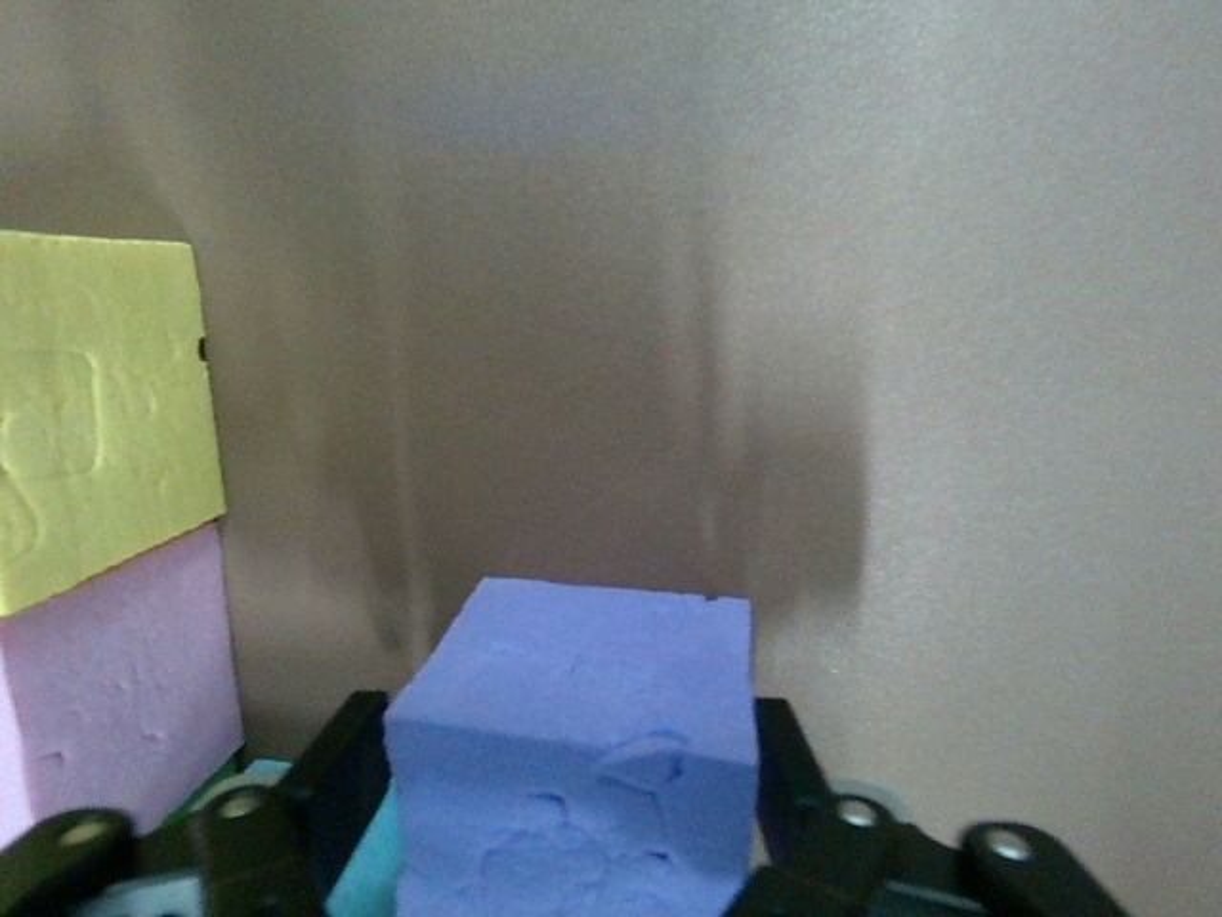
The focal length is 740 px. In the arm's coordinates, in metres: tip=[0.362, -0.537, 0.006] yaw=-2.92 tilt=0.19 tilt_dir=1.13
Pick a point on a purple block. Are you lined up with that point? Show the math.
Purple block: at (569, 740)
Where the gripper would land: (580, 713)
Error right in the image ≈ 0.010 m
Error up in the image ≈ 0.034 m (as if seen from straight overhead; perspective puts the point's pixel below the landing spot)
Image right, in the arm's axes = (cos(yaw), sin(yaw)) = (cos(-2.92), sin(-2.92)) = (-0.976, -0.220)
Image up, in the arm's axes = (-sin(yaw), cos(yaw)) = (0.220, -0.976)
Move = error right × image right + error up × image up = 0.010 × (-0.976, -0.220) + 0.034 × (0.220, -0.976) = (-0.002, -0.035) m
New position = tip + move = (0.362, -0.537) + (-0.002, -0.035) = (0.360, -0.572) m
Length of the move = √((-0.002)² + (-0.035)²) = 0.035 m
Lined up (within 0.02 m)? 0.035 ≥ 0.02, so no
